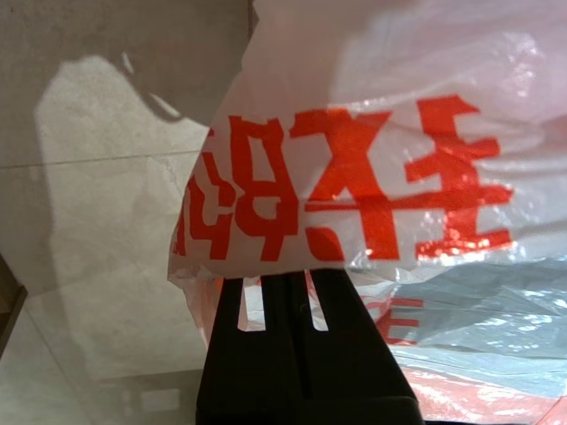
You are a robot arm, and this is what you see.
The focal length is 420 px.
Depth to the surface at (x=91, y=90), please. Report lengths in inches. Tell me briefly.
The surface at (x=91, y=90) is at a depth of 14.2 inches.
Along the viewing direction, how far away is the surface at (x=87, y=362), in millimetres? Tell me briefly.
From the lens, the surface at (x=87, y=362) is about 600 millimetres away.
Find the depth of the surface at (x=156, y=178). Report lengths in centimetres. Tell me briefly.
Seen from the camera, the surface at (x=156, y=178) lies at a depth of 42.8 centimetres.
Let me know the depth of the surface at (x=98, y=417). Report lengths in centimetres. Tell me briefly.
The surface at (x=98, y=417) appears at a camera distance of 70.1 centimetres.
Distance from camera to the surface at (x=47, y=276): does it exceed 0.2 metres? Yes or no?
Yes
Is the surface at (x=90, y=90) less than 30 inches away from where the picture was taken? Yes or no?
Yes
